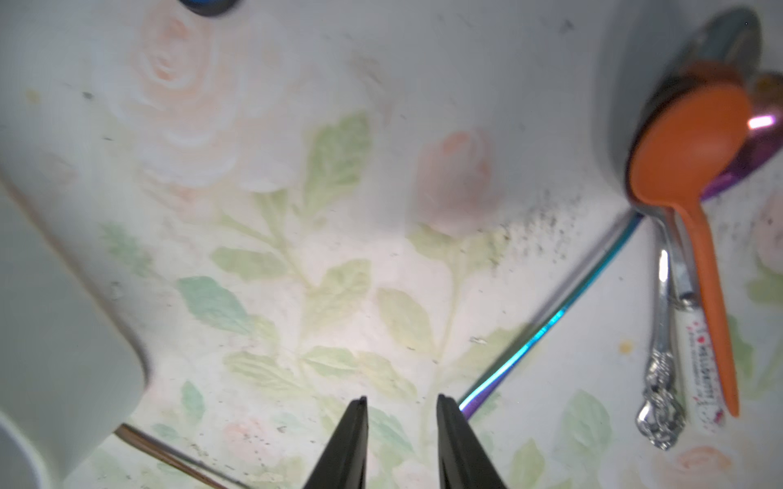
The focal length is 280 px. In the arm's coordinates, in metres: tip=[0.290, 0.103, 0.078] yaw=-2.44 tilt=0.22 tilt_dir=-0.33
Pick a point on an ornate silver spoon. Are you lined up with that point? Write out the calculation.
Ornate silver spoon: pixel (661, 381)
Where the gripper would land: (407, 310)
Offset right in the image: about 0.146 m
Offset up in the image: about -0.035 m
Image right, in the arm's axes = (cos(yaw), sin(yaw)) = (cos(-2.44), sin(-2.44)) = (-0.764, -0.645)
Image up, in the arm's axes = (-sin(yaw), cos(yaw)) = (0.645, -0.764)
Move = offset right * image right + offset up * image up = 0.146 * (-0.764, -0.645) + (-0.035) * (0.645, -0.764) = (-0.134, -0.067) m
Target = tip + move = (0.290, 0.103) + (-0.134, -0.067) = (0.156, 0.036) m
Length of the move = sqrt((-0.134)^2 + (-0.067)^2) = 0.150 m
Lined up (within 0.02 m)? 0.150 >= 0.02, so no
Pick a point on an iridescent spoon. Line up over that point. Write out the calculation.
Iridescent spoon: pixel (550, 322)
Where the gripper would land: (407, 310)
Offset right in the image: about 0.080 m
Offset up in the image: about -0.002 m
Image right, in the arm's axes = (cos(yaw), sin(yaw)) = (cos(-2.44), sin(-2.44)) = (-0.764, -0.645)
Image up, in the arm's axes = (-sin(yaw), cos(yaw)) = (0.645, -0.764)
Move = offset right * image right + offset up * image up = 0.080 * (-0.764, -0.645) + (-0.002) * (0.645, -0.764) = (-0.062, -0.050) m
Target = tip + move = (0.290, 0.103) + (-0.062, -0.050) = (0.228, 0.053) m
Length of the move = sqrt((-0.062)^2 + (-0.050)^2) = 0.080 m
Lined up already (within 0.02 m)? 0.080 >= 0.02, so no
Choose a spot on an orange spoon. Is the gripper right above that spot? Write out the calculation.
Orange spoon: pixel (686, 139)
Where the gripper would land: (407, 310)
Offset right in the image: about 0.104 m
Offset up in the image: about 0.085 m
Image right, in the arm's axes = (cos(yaw), sin(yaw)) = (cos(-2.44), sin(-2.44)) = (-0.764, -0.645)
Image up, in the arm's axes = (-sin(yaw), cos(yaw)) = (0.645, -0.764)
Move = offset right * image right + offset up * image up = 0.104 * (-0.764, -0.645) + 0.085 * (0.645, -0.764) = (-0.025, -0.132) m
Target = tip + move = (0.290, 0.103) + (-0.025, -0.132) = (0.265, -0.029) m
Length of the move = sqrt((-0.025)^2 + (-0.132)^2) = 0.134 m
Lined up (within 0.02 m)? 0.134 >= 0.02, so no
